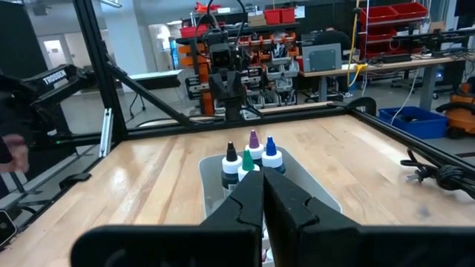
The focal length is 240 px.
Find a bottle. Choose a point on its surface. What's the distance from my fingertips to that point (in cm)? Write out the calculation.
Where the fingertips would meet: at (261, 175), depth ~ 10.9 cm
Bottle: at (272, 162), depth ~ 31.9 cm
Ahead = object depth - fingertip depth = 31.9 - 10.9 = 21.0 cm
Right of the fingertips ~ 3.5 cm
Down from the fingertips ~ 1.8 cm
Distance = sqrt(ahead**2 + right**2 + down**2) = sqrt(21.0**2 + 3.5**2 + 1.8**2) = 21.4 cm
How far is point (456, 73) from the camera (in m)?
3.079
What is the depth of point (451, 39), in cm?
285.8
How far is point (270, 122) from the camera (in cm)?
74.9
